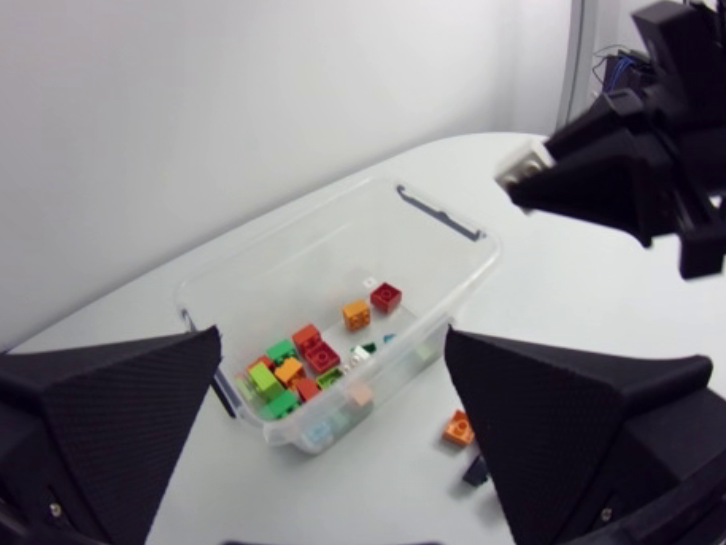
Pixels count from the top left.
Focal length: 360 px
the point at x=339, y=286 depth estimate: 18.2 in
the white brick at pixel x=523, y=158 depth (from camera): 6.7 in
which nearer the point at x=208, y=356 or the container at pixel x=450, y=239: the point at x=208, y=356
